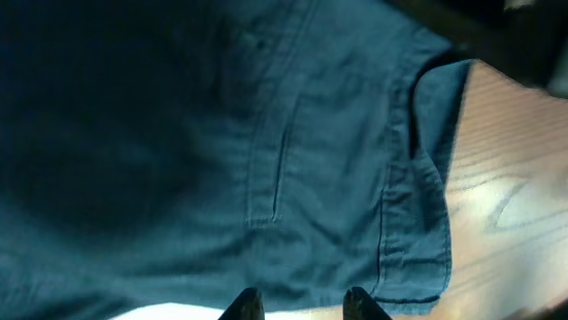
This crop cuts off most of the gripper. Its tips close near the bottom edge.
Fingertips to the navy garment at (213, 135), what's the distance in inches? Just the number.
4.0
